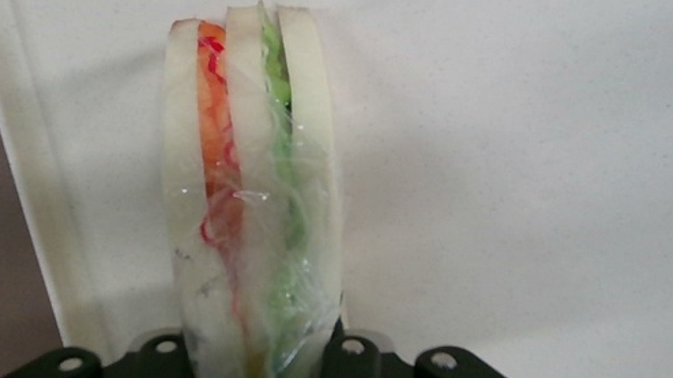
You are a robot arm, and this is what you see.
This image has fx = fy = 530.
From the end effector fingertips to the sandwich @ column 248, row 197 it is 0.056 meters.
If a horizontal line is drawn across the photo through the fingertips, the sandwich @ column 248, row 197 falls above it.
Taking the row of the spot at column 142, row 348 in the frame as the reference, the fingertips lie above it.
